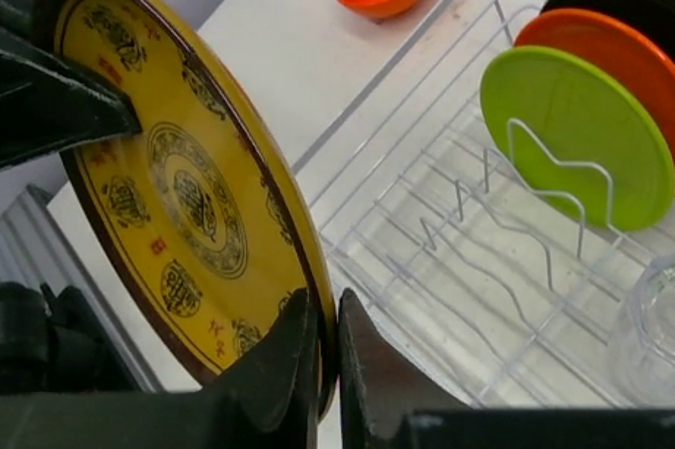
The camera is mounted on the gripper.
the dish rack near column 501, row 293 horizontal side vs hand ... Right
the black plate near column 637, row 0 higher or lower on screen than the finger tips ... Higher
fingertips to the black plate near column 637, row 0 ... 11.6 in
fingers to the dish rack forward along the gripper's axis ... 6.1 in
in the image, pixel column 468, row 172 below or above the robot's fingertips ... Above
